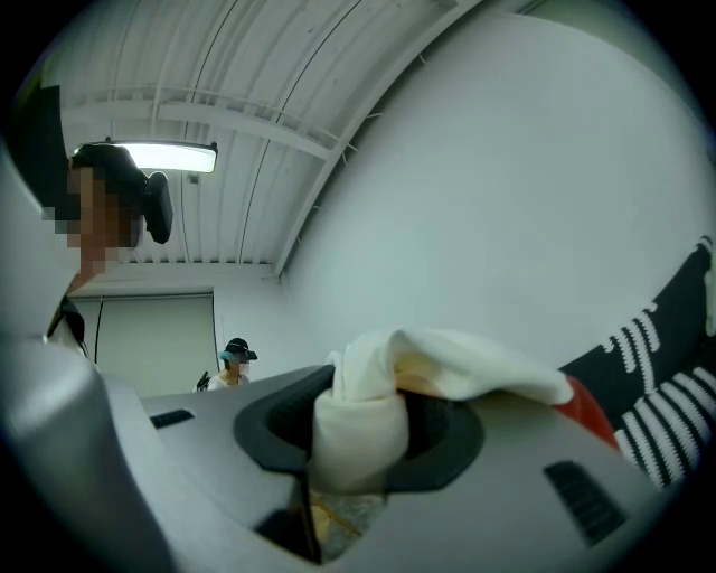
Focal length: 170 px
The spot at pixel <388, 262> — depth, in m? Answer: 0.898
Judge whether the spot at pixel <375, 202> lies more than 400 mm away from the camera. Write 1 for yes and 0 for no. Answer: 1
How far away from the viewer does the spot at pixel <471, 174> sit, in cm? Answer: 55.5
